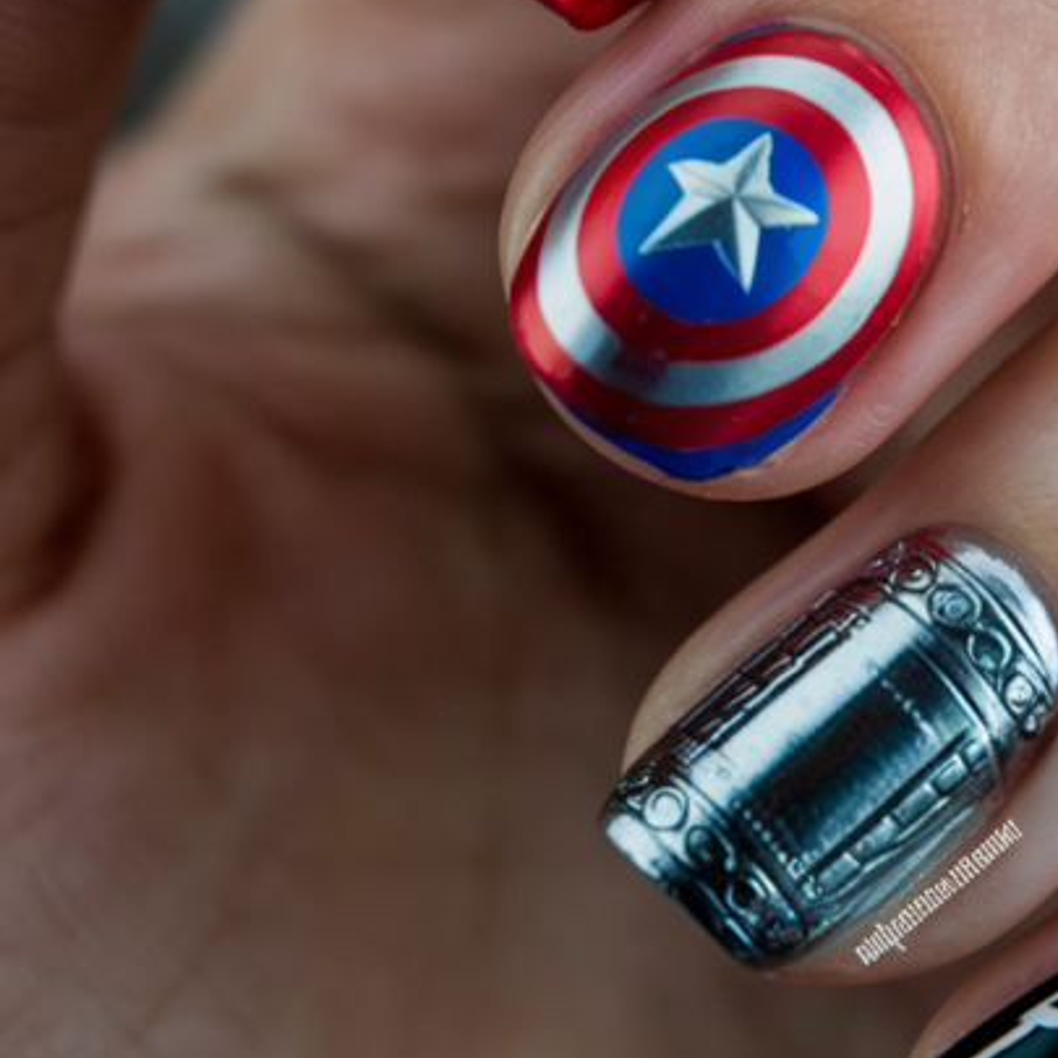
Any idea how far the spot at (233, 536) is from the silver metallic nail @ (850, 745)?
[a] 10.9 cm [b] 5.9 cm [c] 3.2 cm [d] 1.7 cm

[c]

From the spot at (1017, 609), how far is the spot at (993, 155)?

1.4 cm.

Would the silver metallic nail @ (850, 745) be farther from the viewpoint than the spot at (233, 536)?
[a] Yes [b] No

[b]

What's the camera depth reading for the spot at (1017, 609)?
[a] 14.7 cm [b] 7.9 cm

[b]

